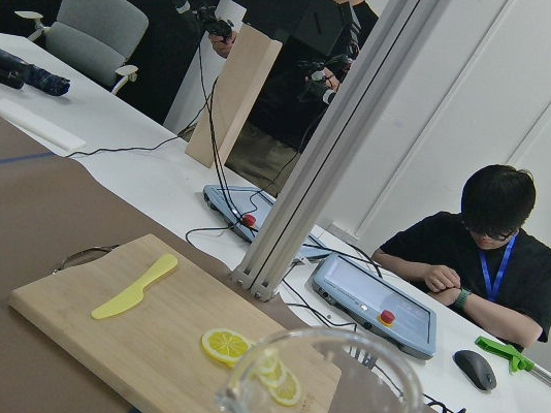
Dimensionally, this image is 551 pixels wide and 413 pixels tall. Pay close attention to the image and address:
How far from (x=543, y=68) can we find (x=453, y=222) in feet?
3.593

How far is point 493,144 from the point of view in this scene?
2.325m

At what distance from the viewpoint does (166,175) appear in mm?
1193

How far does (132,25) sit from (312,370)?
2.657 m

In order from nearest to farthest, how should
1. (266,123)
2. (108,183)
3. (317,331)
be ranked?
(317,331) < (108,183) < (266,123)

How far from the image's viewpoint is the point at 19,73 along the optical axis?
1195mm

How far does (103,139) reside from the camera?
1.196m

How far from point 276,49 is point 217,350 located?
0.970 metres

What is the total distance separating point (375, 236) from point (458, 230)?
1.020 metres

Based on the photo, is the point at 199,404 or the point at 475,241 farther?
the point at 475,241

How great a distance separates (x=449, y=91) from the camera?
232.0cm

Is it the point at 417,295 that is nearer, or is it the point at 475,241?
the point at 417,295

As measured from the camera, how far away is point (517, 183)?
141.5 cm

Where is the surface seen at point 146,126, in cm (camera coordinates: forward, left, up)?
(142.0, 38.3, 23.7)

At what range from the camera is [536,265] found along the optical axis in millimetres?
1492

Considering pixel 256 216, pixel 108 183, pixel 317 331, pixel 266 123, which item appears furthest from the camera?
pixel 266 123

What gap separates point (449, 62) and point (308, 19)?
4.421 ft

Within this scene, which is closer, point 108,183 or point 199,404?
point 199,404

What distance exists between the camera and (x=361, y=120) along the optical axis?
0.599 m

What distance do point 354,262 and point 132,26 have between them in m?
1.920

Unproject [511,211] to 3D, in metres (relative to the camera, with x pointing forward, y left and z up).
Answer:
(1.409, -0.697, -0.014)

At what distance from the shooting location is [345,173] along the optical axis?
2.041ft

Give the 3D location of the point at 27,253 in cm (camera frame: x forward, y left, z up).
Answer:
(55.3, 28.8, -5.5)
